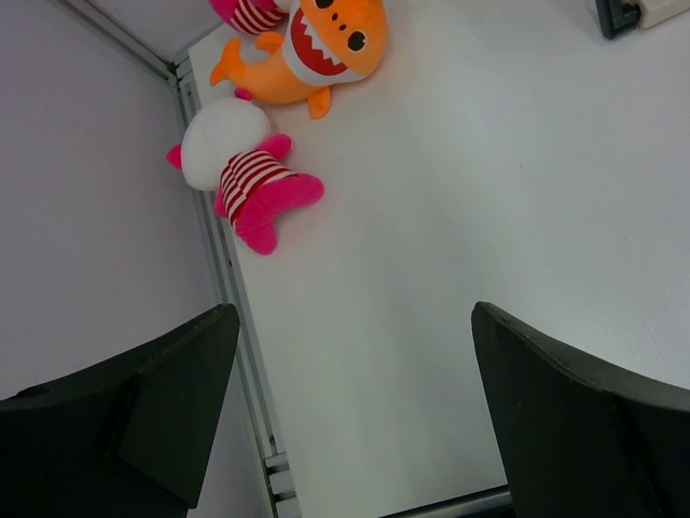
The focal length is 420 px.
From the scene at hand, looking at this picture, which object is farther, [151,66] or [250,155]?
[151,66]

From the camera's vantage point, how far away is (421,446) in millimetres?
409

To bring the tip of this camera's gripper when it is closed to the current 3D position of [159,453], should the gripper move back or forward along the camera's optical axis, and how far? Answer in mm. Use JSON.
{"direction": "back", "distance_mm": 58}

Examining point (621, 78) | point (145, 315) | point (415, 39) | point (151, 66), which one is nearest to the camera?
point (621, 78)

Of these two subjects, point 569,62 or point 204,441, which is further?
point 569,62

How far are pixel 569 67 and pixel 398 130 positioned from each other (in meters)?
0.185

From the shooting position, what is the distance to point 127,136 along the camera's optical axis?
22.45 inches

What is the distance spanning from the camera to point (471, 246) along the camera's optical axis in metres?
0.428

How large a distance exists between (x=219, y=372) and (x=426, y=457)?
0.337 m

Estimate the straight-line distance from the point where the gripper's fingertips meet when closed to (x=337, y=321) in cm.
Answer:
32.5

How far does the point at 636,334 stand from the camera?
14.08 inches

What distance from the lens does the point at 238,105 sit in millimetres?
511

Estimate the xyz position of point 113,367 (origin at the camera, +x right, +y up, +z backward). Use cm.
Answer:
(-5.1, -2.3, -8.9)

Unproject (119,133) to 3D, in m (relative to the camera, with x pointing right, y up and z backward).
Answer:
(-0.309, 0.168, -0.557)

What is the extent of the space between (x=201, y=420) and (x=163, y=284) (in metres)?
0.446

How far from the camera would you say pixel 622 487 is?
0.066 metres

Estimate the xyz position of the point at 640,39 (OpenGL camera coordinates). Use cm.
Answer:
(28.1, 21.3, -40.3)

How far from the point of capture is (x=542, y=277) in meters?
0.396

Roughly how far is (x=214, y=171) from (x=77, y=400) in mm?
473

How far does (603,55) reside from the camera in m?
0.414

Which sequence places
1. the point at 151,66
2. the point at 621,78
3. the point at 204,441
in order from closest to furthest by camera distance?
the point at 204,441, the point at 621,78, the point at 151,66

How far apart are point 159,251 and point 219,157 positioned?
0.482 feet

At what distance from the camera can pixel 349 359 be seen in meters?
0.456

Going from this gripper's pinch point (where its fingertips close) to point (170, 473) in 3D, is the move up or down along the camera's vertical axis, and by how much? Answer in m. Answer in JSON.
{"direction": "down", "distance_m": 0.030}

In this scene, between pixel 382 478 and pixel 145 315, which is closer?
pixel 382 478

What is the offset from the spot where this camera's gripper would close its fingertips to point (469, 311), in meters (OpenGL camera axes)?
(0.117, -0.032, -0.267)

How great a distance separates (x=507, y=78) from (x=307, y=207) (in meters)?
0.265
